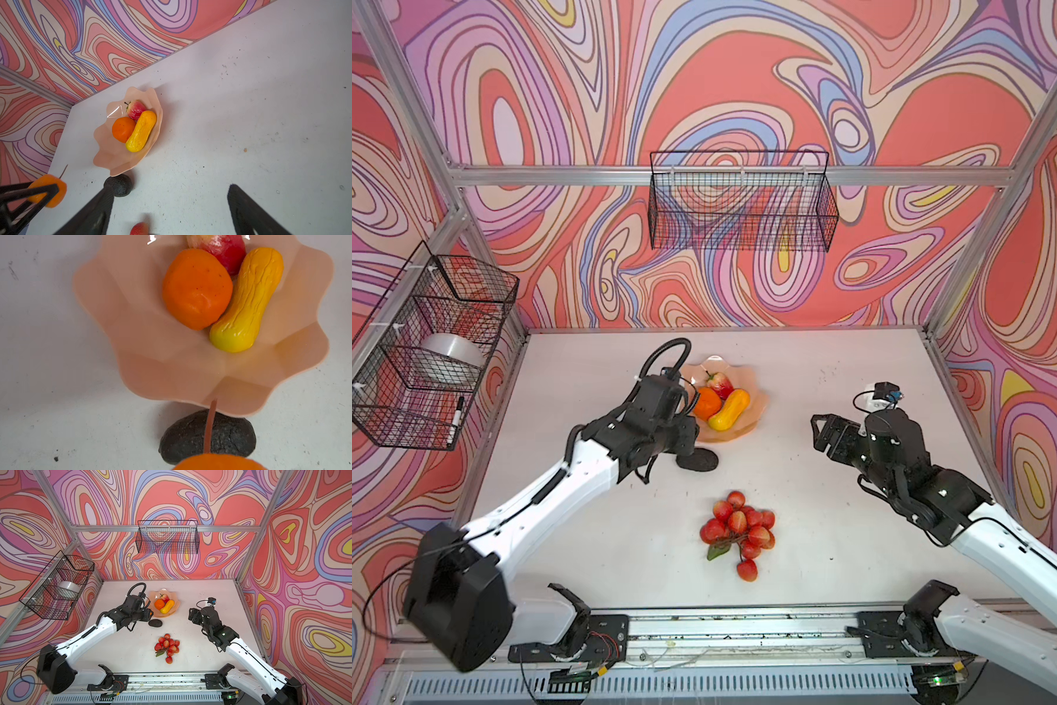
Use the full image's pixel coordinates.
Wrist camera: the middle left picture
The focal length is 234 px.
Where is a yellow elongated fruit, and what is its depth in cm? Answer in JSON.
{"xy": [246, 303], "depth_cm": 24.0}
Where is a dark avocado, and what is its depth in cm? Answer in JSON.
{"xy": [228, 437], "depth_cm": 21.8}
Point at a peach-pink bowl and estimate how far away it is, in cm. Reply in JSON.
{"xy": [127, 321], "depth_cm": 23.3}
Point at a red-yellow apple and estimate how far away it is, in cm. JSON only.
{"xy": [218, 238], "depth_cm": 24.6}
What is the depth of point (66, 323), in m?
0.255
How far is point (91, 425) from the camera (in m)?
0.239
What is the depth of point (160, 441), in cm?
24.8
